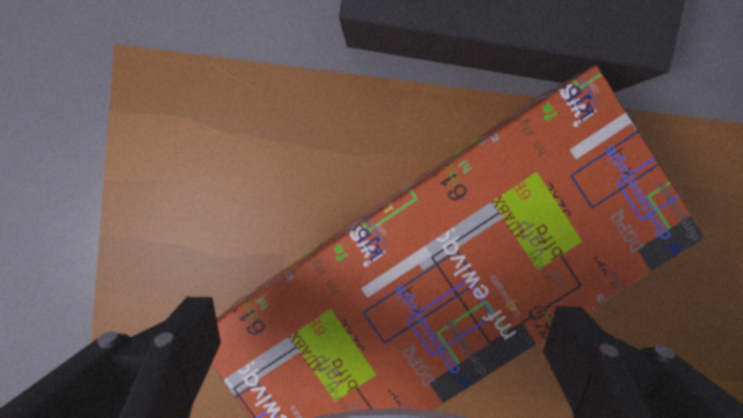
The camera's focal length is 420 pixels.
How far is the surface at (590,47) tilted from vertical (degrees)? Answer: 90
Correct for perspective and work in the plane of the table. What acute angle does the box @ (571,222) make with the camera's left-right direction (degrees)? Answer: 34
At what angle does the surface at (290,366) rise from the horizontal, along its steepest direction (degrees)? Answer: 0
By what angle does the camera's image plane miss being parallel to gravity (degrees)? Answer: 85
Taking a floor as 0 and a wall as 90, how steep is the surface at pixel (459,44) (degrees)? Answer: 90
